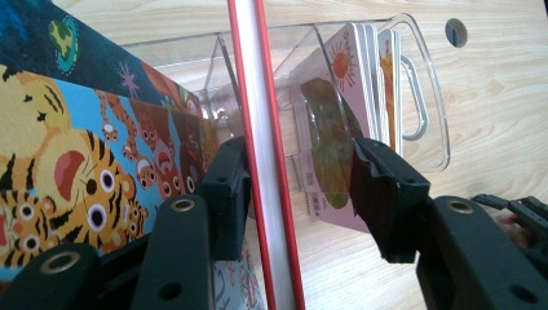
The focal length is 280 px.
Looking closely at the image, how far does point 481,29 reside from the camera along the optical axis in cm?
47.8

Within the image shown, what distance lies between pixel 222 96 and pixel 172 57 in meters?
0.102

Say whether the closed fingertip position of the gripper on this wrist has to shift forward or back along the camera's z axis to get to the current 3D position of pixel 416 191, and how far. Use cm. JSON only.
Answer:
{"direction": "back", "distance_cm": 3.5}

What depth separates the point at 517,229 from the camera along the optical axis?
0.423 meters

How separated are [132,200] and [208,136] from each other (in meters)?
0.154

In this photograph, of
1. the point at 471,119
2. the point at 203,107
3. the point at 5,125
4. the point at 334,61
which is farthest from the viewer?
the point at 471,119

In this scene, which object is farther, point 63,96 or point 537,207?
point 537,207

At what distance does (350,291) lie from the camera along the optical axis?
1.167 ft

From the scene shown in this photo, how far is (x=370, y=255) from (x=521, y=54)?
1.540 ft

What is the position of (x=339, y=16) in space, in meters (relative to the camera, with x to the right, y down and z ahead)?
(0.091, -0.193, 0.387)

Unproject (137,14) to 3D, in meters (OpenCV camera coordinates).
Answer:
(-0.149, -0.153, 0.304)

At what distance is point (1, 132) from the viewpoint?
0.071 m

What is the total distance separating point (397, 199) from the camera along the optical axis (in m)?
0.078

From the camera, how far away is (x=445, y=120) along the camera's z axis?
230 millimetres

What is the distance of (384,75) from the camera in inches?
9.27

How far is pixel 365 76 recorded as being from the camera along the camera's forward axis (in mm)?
223

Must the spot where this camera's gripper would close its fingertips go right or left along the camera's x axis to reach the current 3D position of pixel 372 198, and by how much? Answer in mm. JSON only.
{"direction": "right", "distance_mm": 23}

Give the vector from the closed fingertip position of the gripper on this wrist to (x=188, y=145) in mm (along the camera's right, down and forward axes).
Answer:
(-72, -9, 92)

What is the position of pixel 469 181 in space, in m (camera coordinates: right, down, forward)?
(0.309, 0.042, 0.439)

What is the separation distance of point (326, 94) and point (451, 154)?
30.9cm

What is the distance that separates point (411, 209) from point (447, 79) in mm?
456

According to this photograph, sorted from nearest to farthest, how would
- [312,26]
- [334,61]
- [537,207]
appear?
[312,26] → [334,61] → [537,207]

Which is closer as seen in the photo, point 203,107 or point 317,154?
point 317,154

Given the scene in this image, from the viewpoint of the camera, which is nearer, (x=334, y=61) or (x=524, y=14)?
(x=334, y=61)

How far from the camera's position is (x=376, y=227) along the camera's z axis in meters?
0.090

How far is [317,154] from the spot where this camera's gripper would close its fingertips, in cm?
18.0

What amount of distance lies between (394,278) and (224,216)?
1.245ft
